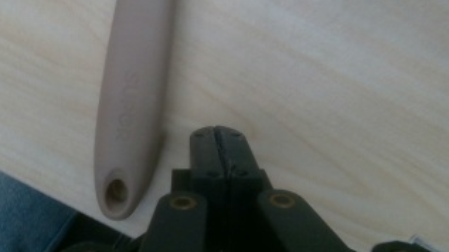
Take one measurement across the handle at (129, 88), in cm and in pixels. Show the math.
Physical size ~ 2.5 cm
Endpoints: (101, 85), (165, 92)
Size in the image = sqrt((165 - 101)**2 + (92 - 85)**2) = 64 px
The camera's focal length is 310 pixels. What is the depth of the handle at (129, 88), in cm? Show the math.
Depth = focal length * physical size / size in the image = 310 * 2.5 / 64 = 12.1 cm
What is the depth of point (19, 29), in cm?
12.7
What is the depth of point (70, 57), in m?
0.128
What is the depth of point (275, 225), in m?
0.062
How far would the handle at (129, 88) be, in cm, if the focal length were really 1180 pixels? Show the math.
Depth = focal length * physical size / size in the image = 1180 * 2.5 / 64 = 46.1 cm
